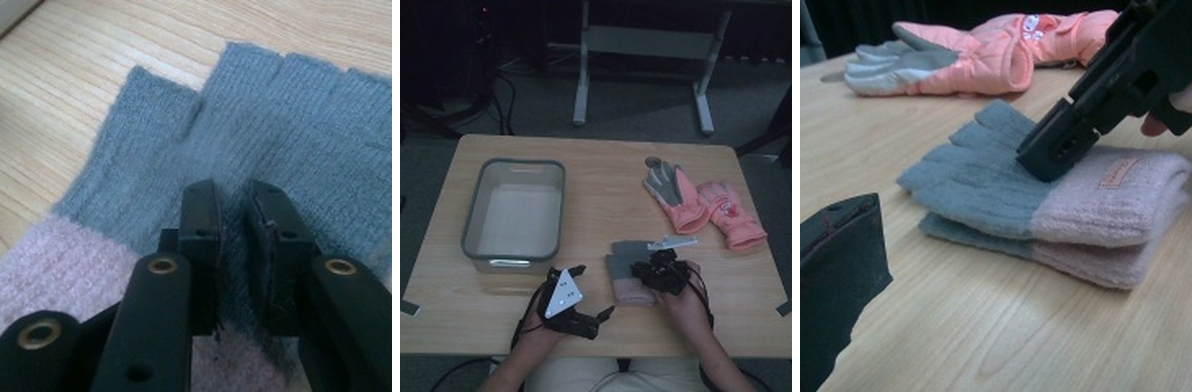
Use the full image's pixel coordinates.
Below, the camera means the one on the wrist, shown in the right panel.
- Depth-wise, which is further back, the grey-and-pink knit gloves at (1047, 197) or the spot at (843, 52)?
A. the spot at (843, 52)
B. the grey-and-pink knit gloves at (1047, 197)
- A
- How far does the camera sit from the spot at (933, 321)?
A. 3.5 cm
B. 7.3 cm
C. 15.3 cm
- C
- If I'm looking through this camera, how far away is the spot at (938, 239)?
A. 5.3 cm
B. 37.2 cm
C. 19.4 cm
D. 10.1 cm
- C
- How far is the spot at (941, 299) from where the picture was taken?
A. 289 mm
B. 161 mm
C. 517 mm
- B
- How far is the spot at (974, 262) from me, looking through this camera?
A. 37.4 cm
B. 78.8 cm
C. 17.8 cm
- C
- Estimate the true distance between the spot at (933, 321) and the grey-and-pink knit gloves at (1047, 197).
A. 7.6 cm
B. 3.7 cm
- A
